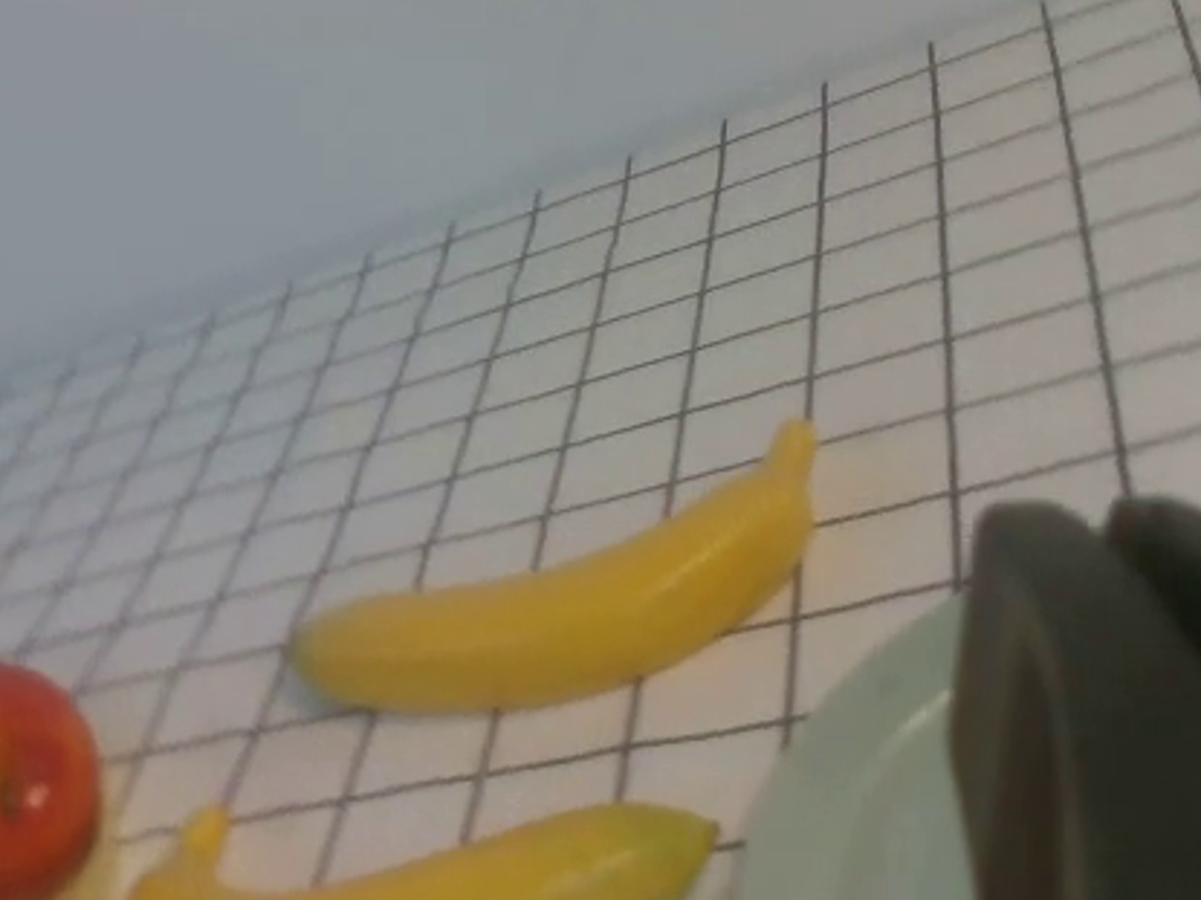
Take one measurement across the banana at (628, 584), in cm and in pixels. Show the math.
Real size ≈ 16.4 cm
Opposite edges: (343, 701), (809, 510)
Size in pixels = √((809 − 343)² + (701 − 510)²) = 504 px
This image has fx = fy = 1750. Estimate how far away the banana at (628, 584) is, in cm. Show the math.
Distance from the camera = focal length × real size / size in pixels = 1750 × 16.4 / 504 = 56.9 cm
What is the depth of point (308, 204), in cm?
91.2
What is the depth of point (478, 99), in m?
0.861
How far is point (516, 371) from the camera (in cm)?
74.2
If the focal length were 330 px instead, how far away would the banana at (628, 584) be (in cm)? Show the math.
Distance from the camera = focal length × real size / size in pixels = 330 × 16.4 / 504 = 10.7 cm
